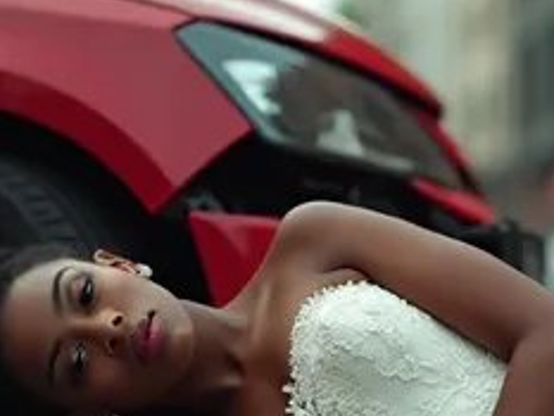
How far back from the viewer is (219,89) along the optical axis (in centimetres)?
542

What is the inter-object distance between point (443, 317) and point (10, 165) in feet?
3.56

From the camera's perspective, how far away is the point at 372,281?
501 cm

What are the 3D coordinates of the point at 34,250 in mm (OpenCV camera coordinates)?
(-463, 82, 4858)

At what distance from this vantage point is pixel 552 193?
60.1 meters

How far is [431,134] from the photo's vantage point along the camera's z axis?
20.3ft

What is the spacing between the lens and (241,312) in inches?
197

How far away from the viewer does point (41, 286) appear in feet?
15.5

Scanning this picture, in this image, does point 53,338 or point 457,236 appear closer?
point 53,338

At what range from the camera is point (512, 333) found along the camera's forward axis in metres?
4.89

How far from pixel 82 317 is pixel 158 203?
70 cm

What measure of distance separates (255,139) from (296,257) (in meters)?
0.52

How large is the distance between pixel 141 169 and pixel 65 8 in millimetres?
405

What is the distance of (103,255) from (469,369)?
74 cm

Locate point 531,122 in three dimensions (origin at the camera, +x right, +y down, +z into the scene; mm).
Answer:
(6784, -2283, 67622)

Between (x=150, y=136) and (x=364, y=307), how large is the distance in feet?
2.38

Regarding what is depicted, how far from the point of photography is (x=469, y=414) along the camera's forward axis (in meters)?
4.85

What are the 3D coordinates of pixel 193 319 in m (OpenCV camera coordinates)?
(-0.16, 0.21, 4.84)

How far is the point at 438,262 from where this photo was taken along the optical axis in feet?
16.3
